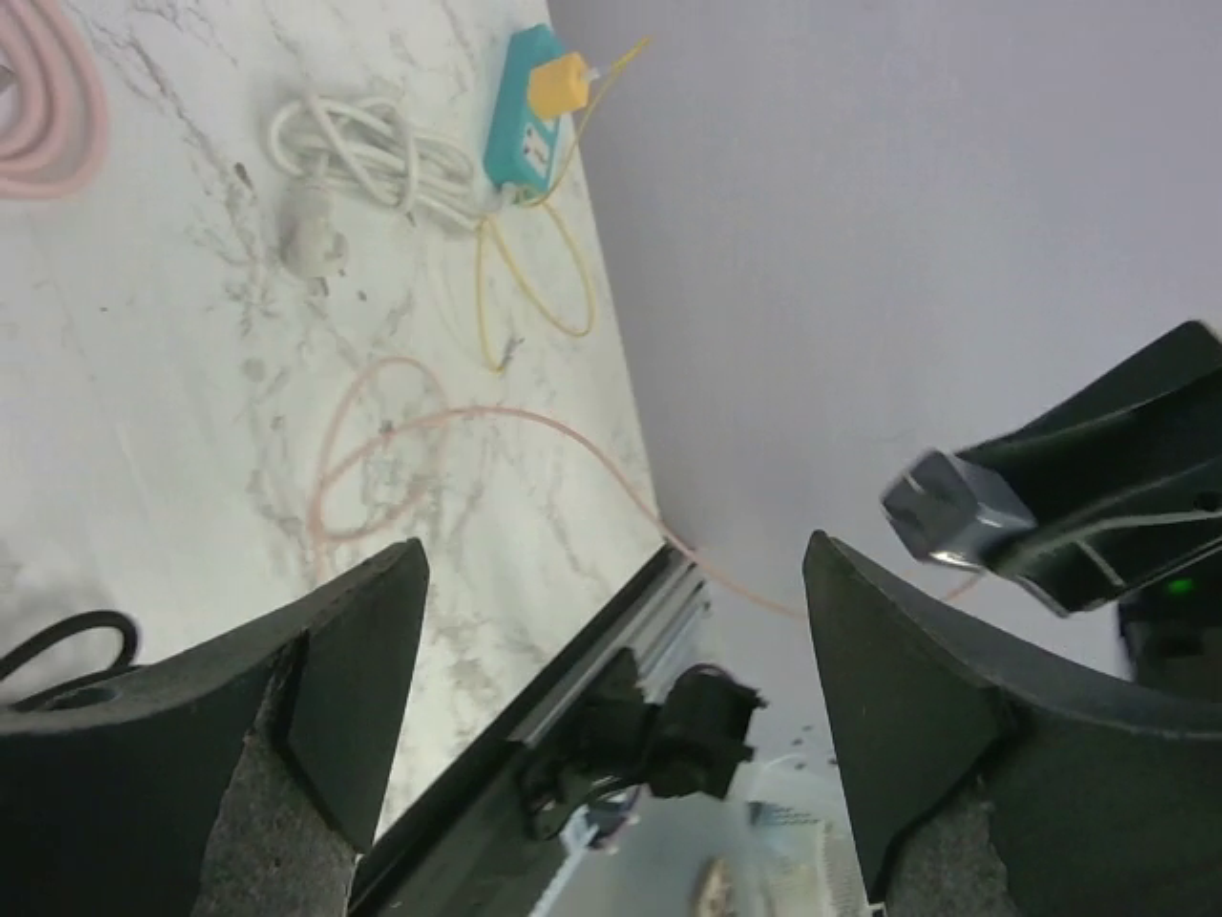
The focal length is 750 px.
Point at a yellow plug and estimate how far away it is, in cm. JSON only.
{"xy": [558, 90], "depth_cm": 60.0}
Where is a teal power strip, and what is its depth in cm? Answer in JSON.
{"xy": [520, 157], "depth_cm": 59.1}
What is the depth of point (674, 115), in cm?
75.8
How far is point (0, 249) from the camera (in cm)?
30.0
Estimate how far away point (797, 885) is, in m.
0.949
